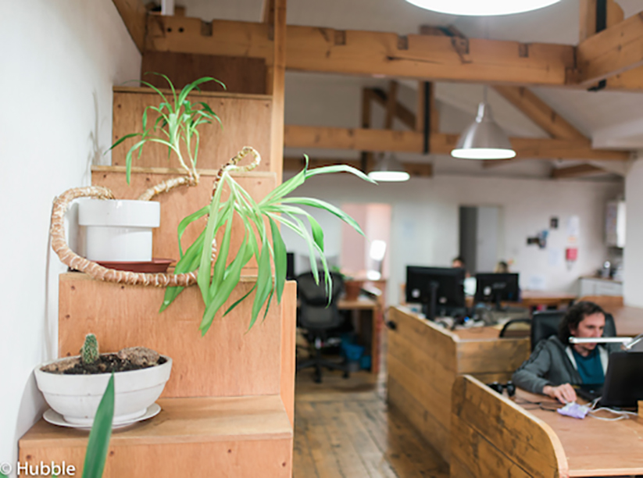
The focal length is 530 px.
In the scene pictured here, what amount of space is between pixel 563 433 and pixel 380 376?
3.73 meters

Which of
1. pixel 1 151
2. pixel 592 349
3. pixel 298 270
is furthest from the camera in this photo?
pixel 298 270

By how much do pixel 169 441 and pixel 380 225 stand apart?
9493mm

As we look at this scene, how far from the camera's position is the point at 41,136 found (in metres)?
1.49

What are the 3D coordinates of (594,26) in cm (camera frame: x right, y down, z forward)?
(182, -142, 355)

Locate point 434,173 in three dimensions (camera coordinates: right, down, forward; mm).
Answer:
(1945, -1120, 9156)

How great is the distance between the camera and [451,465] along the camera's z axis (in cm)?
294

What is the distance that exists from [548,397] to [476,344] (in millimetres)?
758

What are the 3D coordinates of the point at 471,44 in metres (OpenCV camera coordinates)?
(1.01, -1.31, 3.60)

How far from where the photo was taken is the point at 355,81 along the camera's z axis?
8.66 meters

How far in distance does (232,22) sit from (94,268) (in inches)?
79.2

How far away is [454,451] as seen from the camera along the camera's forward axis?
2920 millimetres

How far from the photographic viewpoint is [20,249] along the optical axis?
1.36 metres

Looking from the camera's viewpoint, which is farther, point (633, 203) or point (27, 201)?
point (633, 203)

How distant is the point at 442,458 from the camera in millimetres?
3631

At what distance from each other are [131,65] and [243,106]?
2.29ft

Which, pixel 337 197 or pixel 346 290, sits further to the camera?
pixel 337 197

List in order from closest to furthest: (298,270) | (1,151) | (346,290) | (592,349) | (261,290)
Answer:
(1,151) → (261,290) → (592,349) → (346,290) → (298,270)

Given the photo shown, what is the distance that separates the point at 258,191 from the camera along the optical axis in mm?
1979

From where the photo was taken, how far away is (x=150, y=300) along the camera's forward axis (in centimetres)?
170

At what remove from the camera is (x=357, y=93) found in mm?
8852

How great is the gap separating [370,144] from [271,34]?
3.64 m
